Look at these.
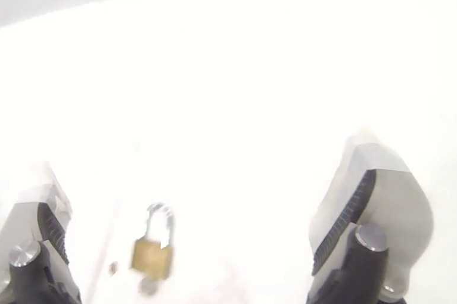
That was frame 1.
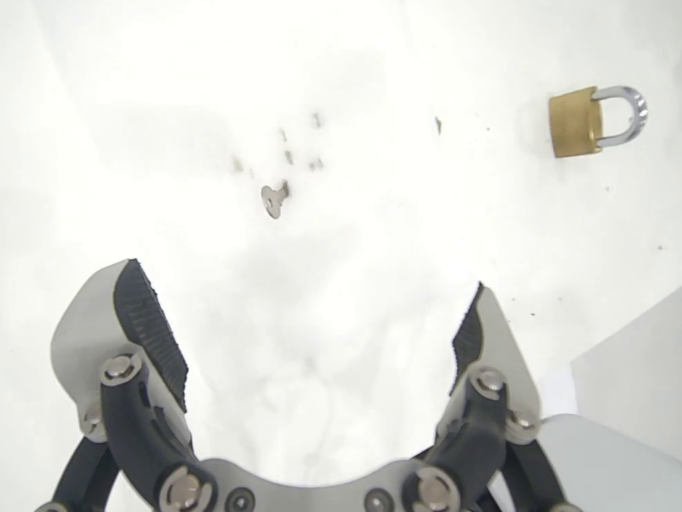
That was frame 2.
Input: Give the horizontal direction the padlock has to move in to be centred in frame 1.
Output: Right
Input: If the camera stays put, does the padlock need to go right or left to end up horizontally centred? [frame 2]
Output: Left
